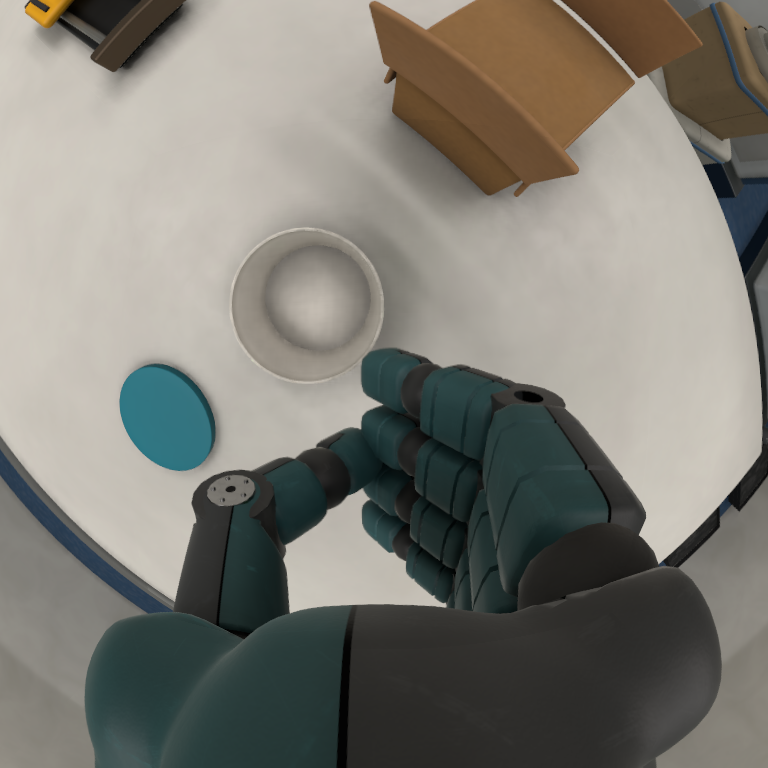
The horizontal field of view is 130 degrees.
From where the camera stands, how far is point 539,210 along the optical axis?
0.223 metres

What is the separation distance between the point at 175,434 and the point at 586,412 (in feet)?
1.290

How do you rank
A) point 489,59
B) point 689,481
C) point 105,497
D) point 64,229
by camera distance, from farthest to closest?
point 689,481
point 105,497
point 64,229
point 489,59

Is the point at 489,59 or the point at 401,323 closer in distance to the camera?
the point at 489,59

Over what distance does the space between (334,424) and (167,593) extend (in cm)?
43.9

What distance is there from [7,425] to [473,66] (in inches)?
25.89

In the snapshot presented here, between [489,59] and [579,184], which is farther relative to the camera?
[579,184]

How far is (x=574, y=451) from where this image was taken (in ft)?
0.213

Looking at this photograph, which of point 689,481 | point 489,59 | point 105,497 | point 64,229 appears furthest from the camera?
point 689,481

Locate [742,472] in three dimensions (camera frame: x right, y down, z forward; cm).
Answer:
(66.2, 16.4, 35.4)

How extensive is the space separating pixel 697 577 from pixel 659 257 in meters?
3.142

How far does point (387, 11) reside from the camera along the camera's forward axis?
0.215 feet

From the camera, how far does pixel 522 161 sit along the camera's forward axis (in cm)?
11.7

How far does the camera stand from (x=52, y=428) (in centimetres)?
28.0

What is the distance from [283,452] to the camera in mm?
292

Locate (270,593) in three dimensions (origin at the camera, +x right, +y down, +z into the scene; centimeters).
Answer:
(-3.1, 5.8, 7.7)

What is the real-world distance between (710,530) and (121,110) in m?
3.063

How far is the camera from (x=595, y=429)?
296 millimetres

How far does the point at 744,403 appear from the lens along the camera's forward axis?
29.9 cm

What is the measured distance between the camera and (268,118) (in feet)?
0.629

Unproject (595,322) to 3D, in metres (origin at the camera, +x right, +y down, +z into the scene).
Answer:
(0.188, -0.055, 0.256)

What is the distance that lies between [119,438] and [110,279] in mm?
169

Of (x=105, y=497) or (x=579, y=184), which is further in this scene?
(x=105, y=497)
